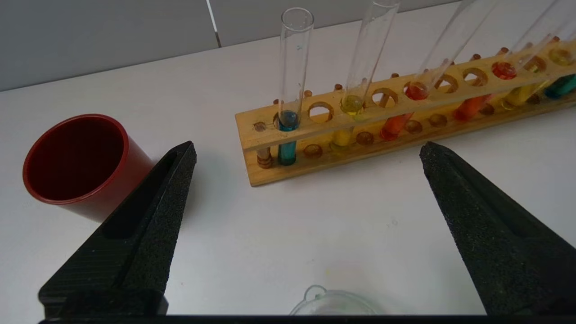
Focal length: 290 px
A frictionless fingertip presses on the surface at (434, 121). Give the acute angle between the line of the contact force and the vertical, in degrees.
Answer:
approximately 3°
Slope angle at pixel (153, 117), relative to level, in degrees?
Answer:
approximately 0°
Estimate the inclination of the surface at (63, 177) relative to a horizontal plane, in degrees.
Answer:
approximately 86°
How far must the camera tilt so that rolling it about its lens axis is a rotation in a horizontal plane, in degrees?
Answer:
approximately 27°
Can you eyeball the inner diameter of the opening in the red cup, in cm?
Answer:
approximately 7.6 centimetres
